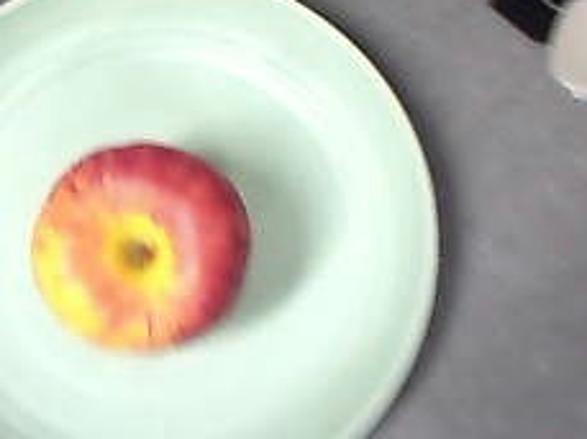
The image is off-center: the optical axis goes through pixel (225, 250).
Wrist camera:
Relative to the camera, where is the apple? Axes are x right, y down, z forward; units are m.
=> (-0.026, -0.006, 0.351)
